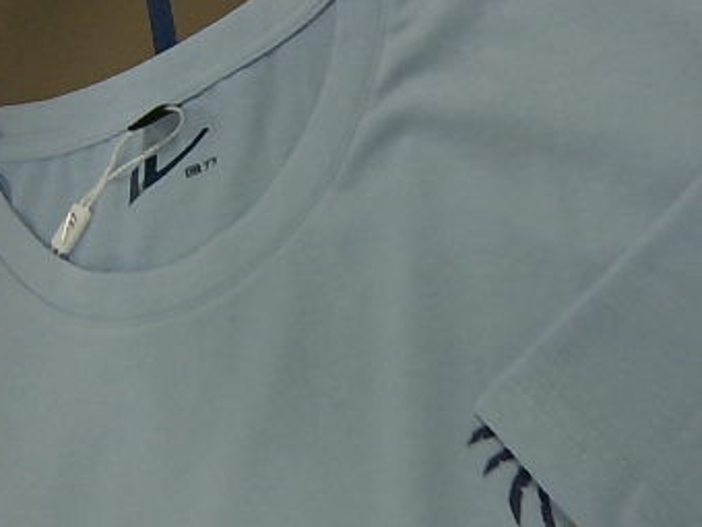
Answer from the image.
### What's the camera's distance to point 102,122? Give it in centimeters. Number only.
36.2

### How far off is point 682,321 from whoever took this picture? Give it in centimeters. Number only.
25.2

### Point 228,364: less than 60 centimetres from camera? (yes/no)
Yes.

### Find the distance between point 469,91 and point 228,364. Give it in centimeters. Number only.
11.8

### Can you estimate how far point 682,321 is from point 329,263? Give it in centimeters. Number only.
11.1

